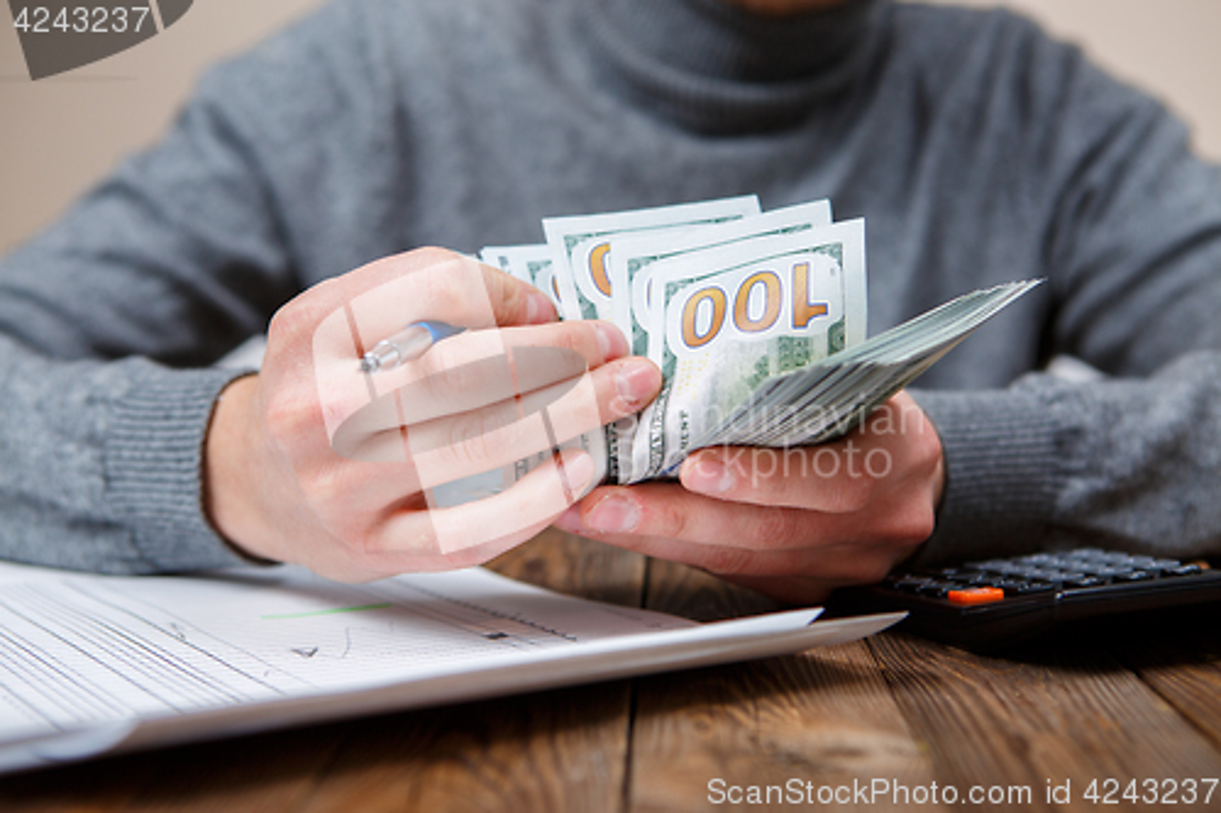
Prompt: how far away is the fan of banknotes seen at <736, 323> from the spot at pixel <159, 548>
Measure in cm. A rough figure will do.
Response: 24

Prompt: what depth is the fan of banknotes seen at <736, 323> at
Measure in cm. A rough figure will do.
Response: 33

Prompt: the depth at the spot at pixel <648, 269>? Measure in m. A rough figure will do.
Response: 0.34

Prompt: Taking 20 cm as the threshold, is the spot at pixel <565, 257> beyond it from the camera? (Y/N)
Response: Y.

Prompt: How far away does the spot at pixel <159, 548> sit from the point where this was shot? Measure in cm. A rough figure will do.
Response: 42

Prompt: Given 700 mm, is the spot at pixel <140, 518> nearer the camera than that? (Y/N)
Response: Y.

